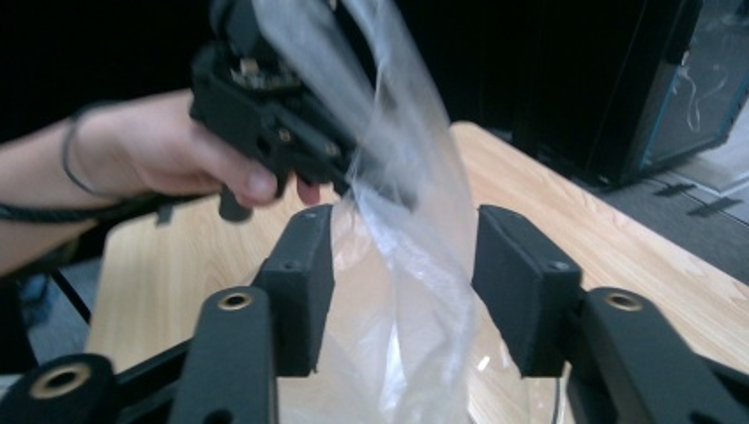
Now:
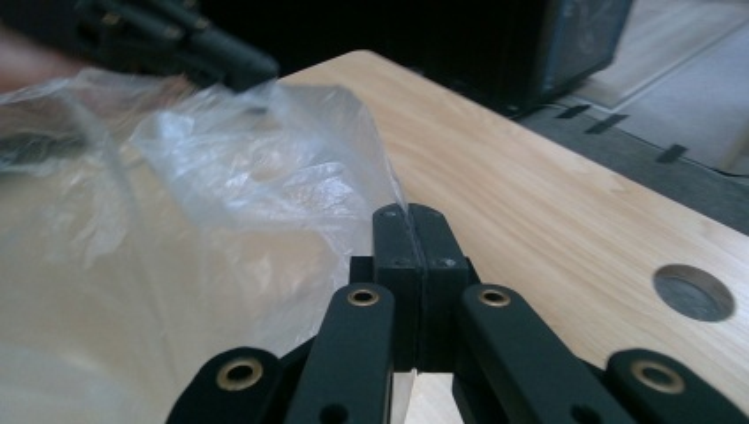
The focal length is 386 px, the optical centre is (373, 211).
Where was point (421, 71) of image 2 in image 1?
[510, 135]
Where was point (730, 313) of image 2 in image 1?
out of view
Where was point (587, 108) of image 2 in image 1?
[691, 188]
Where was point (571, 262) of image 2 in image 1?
hidden
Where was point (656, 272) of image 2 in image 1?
out of view
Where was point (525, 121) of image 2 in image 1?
[619, 195]
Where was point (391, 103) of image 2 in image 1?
[495, 177]
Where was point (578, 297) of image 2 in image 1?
hidden
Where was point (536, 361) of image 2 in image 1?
on the gripper
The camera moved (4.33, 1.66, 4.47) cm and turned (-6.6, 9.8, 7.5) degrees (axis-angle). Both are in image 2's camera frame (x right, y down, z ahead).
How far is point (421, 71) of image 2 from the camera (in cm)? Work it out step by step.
Match in image 1: (510, 135)
Lens distortion: small
With the camera's turn undone = (510, 135) rotated by (6.6, -9.8, -7.5) degrees = (429, 79)
Parallax in x = 429 - 421 = 8 px, too small to triangulate
Estimated depth ~ 158.1 cm
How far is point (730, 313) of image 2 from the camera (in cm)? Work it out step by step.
Match in image 1: out of view, so can't triangulate
Estimated depth ~ 26.7 cm
